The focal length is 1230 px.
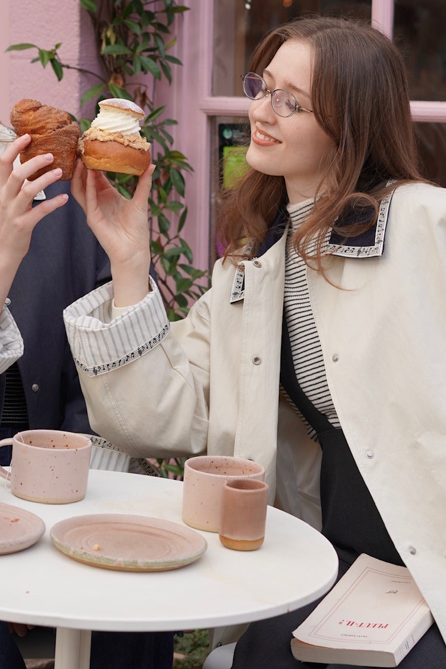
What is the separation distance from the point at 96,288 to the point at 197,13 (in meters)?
1.19

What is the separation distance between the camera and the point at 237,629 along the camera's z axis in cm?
239

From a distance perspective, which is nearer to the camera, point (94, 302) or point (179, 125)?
point (94, 302)

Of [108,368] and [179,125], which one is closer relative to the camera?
[108,368]

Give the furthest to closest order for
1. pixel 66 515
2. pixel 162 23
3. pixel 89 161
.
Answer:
pixel 162 23 → pixel 89 161 → pixel 66 515

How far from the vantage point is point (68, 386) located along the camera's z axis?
2.52 metres

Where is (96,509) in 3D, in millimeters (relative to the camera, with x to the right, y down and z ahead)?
(-202, 280, 1973)

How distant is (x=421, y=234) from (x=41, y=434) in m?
0.74

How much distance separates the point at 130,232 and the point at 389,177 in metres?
0.49

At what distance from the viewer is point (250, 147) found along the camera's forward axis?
229cm

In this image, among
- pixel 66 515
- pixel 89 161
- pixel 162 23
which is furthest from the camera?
pixel 162 23

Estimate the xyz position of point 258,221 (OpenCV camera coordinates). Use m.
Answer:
(0.07, -0.22, 2.43)

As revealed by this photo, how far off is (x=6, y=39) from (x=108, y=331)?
1514mm

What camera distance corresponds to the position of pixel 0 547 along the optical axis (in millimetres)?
1709

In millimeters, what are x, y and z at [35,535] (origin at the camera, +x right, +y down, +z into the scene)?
(-269, 289, 1769)

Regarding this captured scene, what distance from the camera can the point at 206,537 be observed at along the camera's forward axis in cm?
188

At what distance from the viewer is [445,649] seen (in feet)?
6.62

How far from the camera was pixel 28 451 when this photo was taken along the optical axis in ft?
6.46

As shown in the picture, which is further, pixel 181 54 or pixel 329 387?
pixel 181 54

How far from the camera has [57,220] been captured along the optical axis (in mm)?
2546

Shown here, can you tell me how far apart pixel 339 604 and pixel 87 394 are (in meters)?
0.59

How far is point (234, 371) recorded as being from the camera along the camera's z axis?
235 cm

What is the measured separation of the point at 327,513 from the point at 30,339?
67 cm
